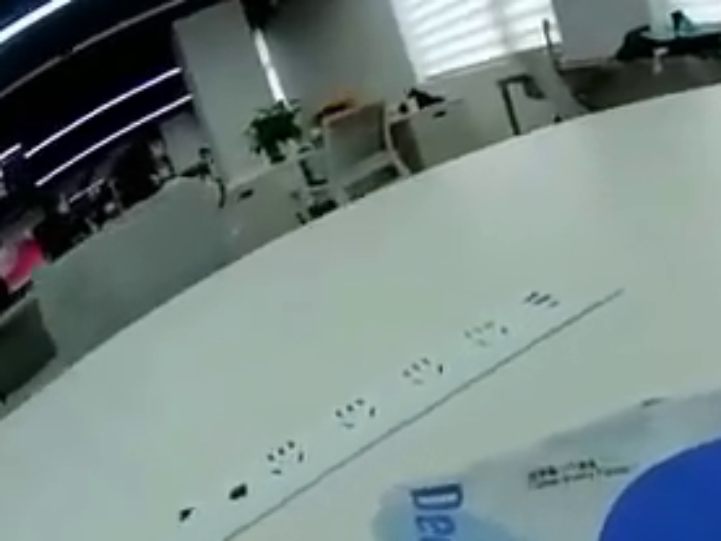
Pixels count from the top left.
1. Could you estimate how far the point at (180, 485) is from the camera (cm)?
29.4 cm
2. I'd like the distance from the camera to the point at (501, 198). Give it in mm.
577 mm
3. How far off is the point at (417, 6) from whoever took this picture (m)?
4.088 m
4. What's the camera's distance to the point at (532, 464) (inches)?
6.4 in
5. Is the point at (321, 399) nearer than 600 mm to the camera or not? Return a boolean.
true
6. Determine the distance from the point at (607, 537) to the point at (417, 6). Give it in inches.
178.9 in
